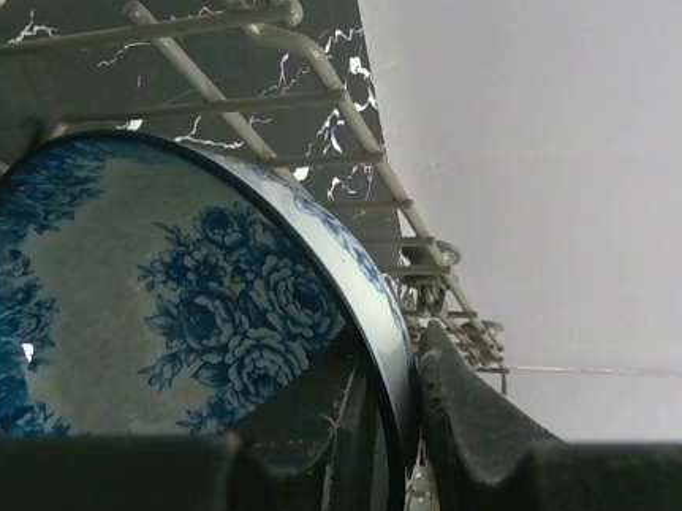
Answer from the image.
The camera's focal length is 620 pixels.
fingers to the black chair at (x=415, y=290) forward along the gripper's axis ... No black chair in view
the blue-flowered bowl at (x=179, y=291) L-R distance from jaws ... Left by 5 centimetres
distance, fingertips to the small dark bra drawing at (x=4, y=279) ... Can't see any small dark bra drawing
